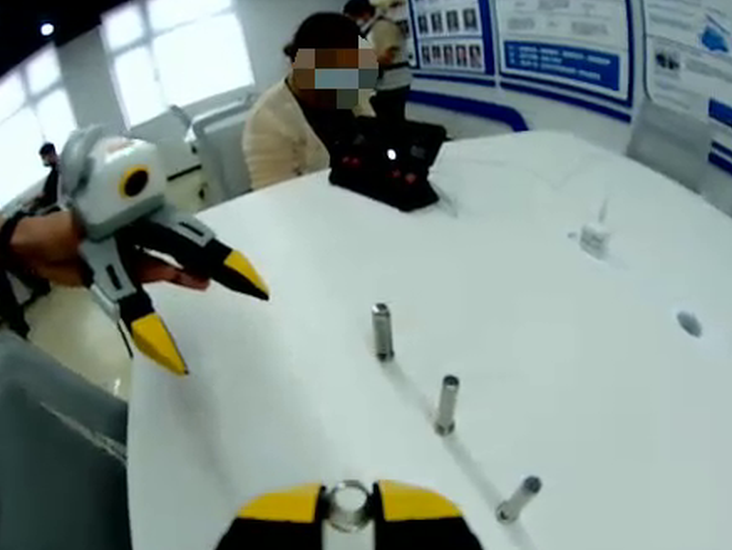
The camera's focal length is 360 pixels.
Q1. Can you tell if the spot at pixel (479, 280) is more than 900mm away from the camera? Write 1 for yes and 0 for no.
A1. 0

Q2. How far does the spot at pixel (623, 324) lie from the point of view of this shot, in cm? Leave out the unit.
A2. 29.6

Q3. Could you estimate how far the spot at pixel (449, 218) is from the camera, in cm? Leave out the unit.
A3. 50.3

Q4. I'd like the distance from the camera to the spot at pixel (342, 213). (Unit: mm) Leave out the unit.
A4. 550

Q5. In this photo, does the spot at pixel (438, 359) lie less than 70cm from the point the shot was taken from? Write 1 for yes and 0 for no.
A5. 1

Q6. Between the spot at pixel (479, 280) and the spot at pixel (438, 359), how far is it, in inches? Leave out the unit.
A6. 4.9

